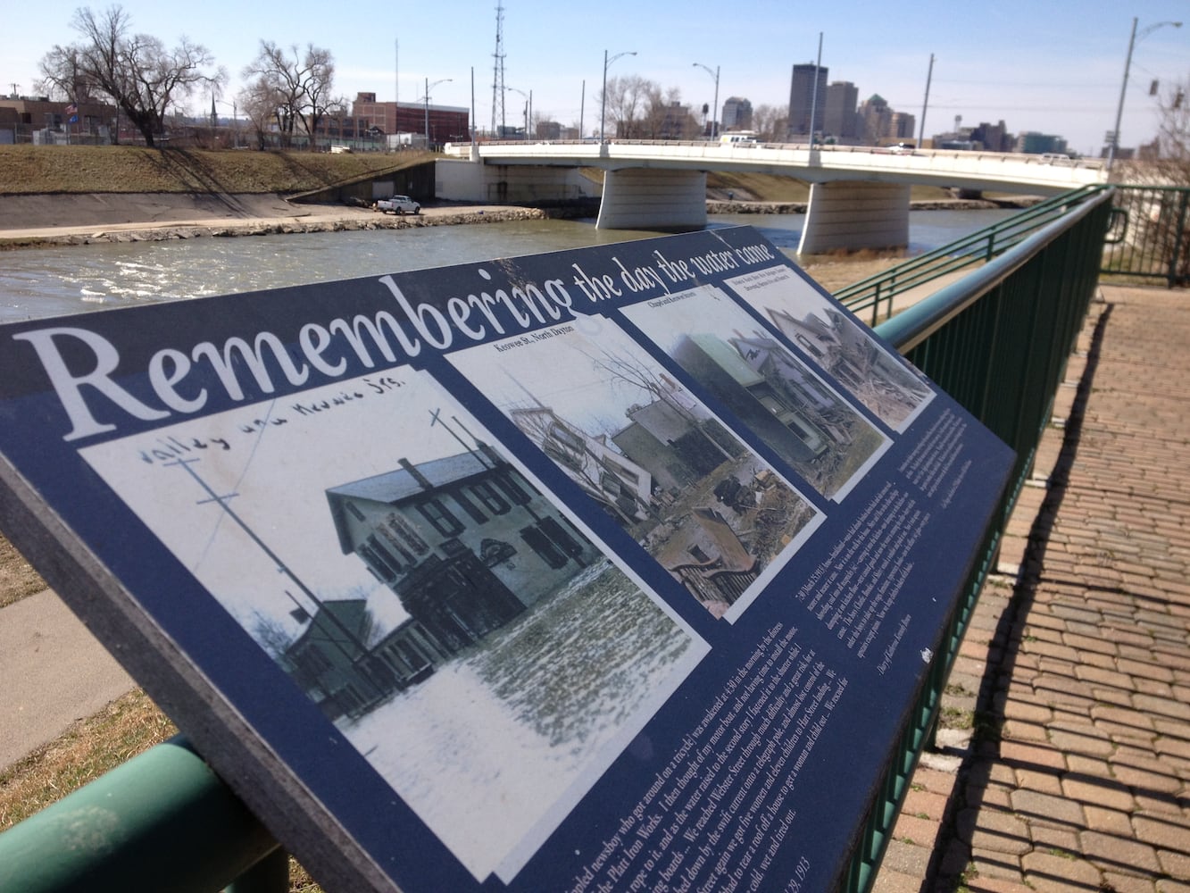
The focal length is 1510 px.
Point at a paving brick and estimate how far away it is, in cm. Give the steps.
Pixel: (1120, 853)
Endpoints: (1082, 842), (1160, 866)
Span in the image = sqrt((1160 - 1082)**2 + (866 - 842)**2) = 82 px
Actual span ~ 17.0 cm
Distance = focal length * actual span / span in the image = 1510 * 17.0 / 82 = 313.0 cm
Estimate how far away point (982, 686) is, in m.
3.91
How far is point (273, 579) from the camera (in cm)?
146.0
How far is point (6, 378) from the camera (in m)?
1.42
